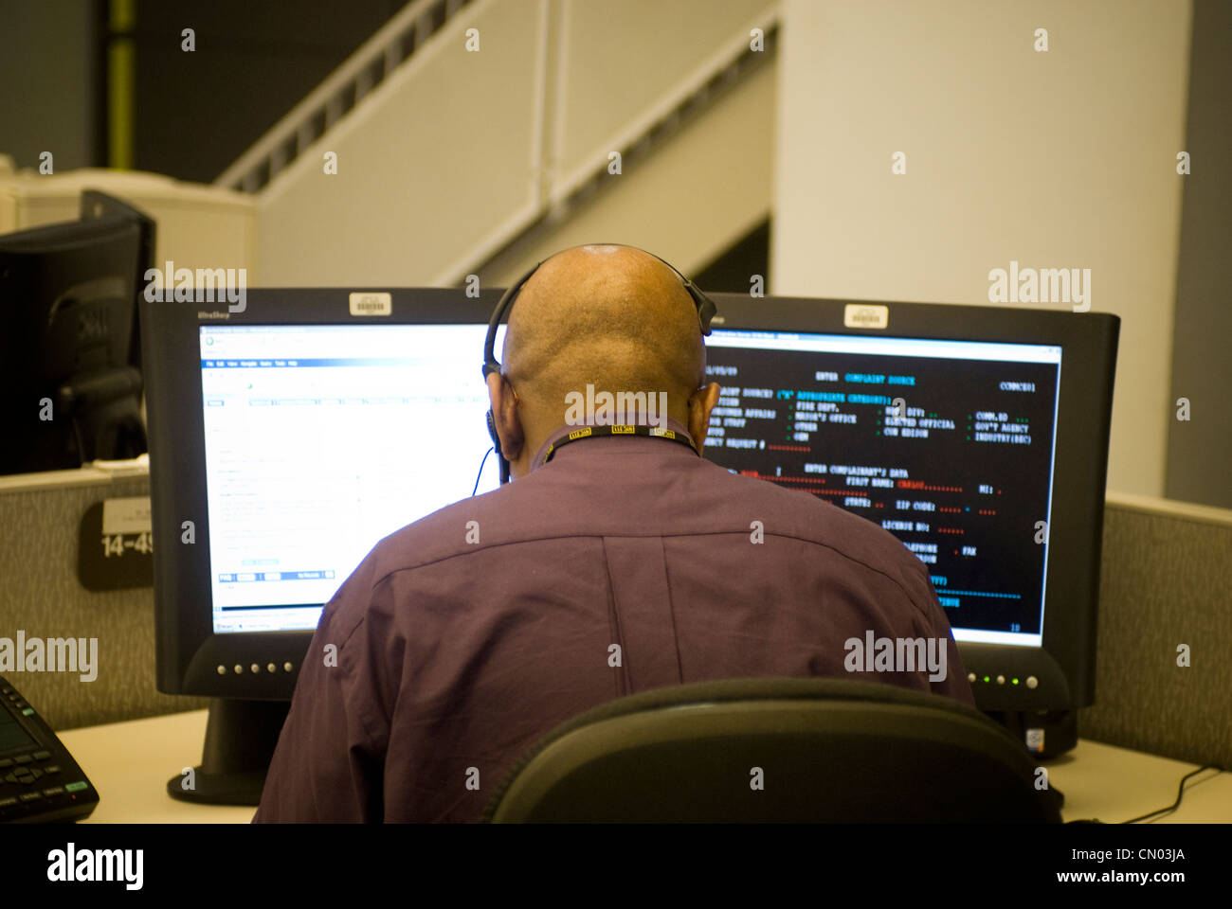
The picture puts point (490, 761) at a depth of 1.4 metres.
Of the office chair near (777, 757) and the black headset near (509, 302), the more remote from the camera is the black headset.
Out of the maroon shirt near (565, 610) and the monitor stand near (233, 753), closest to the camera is the maroon shirt.
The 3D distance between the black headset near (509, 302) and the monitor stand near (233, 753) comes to 0.6 metres.
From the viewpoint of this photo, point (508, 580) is 1.4 metres away.
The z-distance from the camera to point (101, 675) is 2.0 metres.
